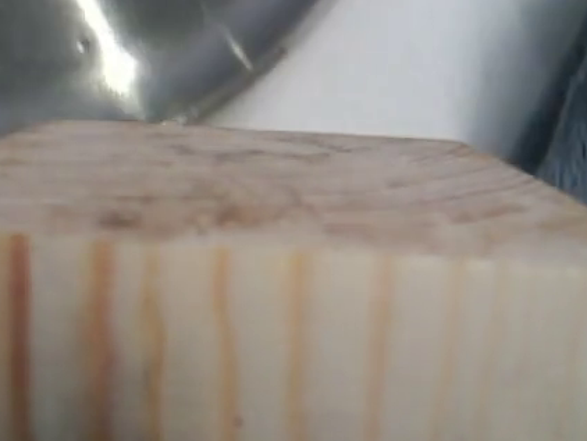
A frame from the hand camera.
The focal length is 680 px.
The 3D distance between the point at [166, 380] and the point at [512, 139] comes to 7 in.
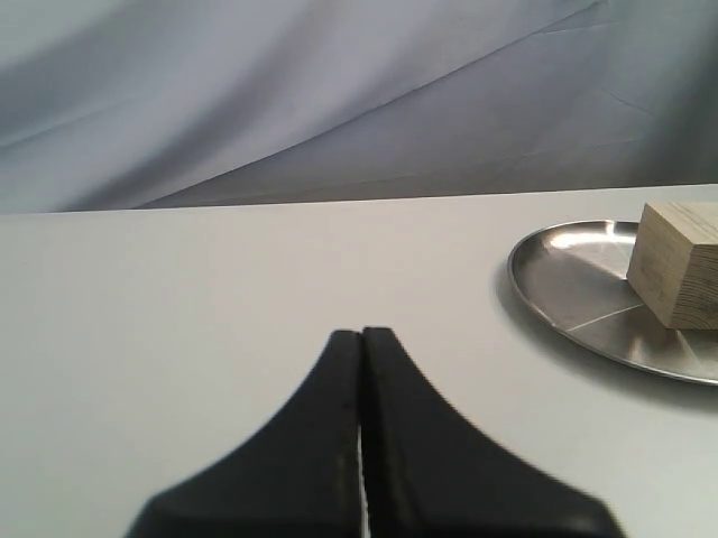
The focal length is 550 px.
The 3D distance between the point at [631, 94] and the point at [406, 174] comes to 18 in.
